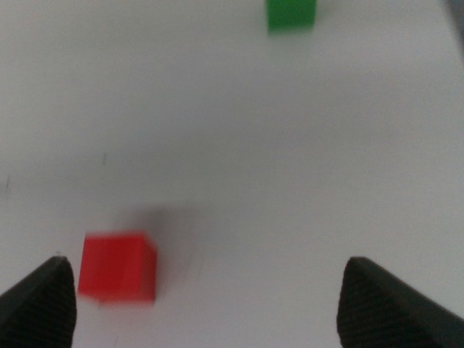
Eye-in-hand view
To aim at the green cube seen at (x=297, y=17), where should the TCP go, across and up or down, in cm? 11.3 to the right, 6.4 up
Find the distance between the red cube seen at (x=119, y=257) and the camera. Measure in cm. 33.4
If the gripper moves 70 cm in the direction it points, is it still short of the green cube seen at (x=297, y=17), or not? (yes/no) No.
